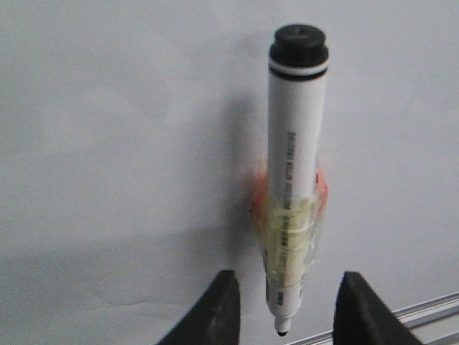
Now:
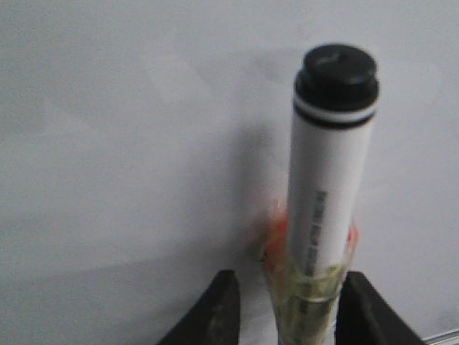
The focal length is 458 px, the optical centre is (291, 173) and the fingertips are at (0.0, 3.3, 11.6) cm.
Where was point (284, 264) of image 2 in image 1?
[267, 205]
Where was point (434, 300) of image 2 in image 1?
[401, 267]
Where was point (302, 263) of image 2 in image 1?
[281, 197]
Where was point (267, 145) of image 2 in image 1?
[251, 111]
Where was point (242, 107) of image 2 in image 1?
[230, 79]
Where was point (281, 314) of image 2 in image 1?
[267, 253]
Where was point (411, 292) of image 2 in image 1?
[380, 257]
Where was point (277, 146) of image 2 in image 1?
[259, 111]
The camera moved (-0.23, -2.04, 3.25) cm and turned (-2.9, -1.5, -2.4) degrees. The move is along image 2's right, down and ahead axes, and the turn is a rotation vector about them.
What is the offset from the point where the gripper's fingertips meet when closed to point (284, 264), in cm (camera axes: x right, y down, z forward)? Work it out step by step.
In image 1: (267, 205)
Lens distortion: small
With the camera's turn undone = (267, 205) rotated by (2.9, 1.5, 2.4) degrees = (278, 181)
Disparity in y = 181 - 264 = -83 px
Pixels from centre = 181 - 173 = 8 px
Depth = (focal length · move down - pixels from centre · move ahead) / disparity = (458 · (-2.04) - 8 · 3.25) / (-83) = (-934.32 - 26) / (-83) = -960.32 / (-83) = 11.6 cm
Right of the camera = (x - centre x) · depth / focal length = (284 - 291) · 11.6 / 458 = -0.2 cm
Down from the camera = (y - centre y) · depth / focal length = (264 - 173) · 11.6 / 458 = 2.3 cm
Offset = (right, down, depth) - fingertips = (-0.2, 2.3, 11.6) - (0.0, 3.3, 11.6) = (-0.2, -1.0, 0.0) cm
Between the fingers? yes
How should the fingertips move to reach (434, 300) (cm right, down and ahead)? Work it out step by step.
In image 1: (401, 267)
Lens distortion: small
With the camera's turn undone = (401, 267) rotated by (2.9, 1.5, 2.4) degrees = (409, 248)
Disparity in y = 248 - 300 = -52 px
Pixels from centre = 248 - 173 = 75 px
Depth = (focal length · move down - pixels from centre · move ahead) / disparity = (458 · (-2.04) - 75 · 3.25) / (-52) = (-934.32 - 243.75) / (-52) = -1178.07 / (-52) = 22.7 cm
Right of the camera = (x - centre x) · depth / focal length = (434 - 291) · 22.7 / 458 = 7.1 cm
Down from the camera = (y - centre y) · depth / focal length = (300 - 173) · 22.7 / 458 = 6.3 cm
Offset = (right, down, depth) - fingertips = (7.1, 6.3, 22.7) - (0.0, 3.3, 11.6) = (7.1, 3.0, 11.1) cm
Between the fingers? no
